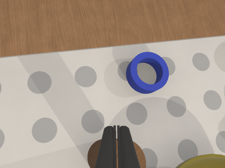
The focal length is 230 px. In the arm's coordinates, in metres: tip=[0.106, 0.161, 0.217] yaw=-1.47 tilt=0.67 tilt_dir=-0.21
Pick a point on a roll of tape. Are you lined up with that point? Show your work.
Roll of tape: at (158, 69)
Going straight down, the gripper lands at: (86, 134)
Gap right in the image ≈ 0.085 m
Gap up in the image ≈ 0.075 m
Image right, in the arm's axes = (cos(yaw), sin(yaw)) = (cos(-1.47), sin(-1.47)) = (0.101, -0.995)
Image up, in the arm's axes = (-sin(yaw), cos(yaw)) = (0.995, 0.101)
Move = gap right · image right + gap up · image up = 0.085 · (0.101, -0.995) + 0.075 · (0.995, 0.101) = (0.083, -0.077) m
Target = tip + move = (0.106, 0.161) + (0.083, -0.077) = (0.189, 0.084) m
Length of the move = √(0.083² + (-0.077)²) = 0.113 m
Lined up (within 0.02 m)? 0.113 ≥ 0.02, so no
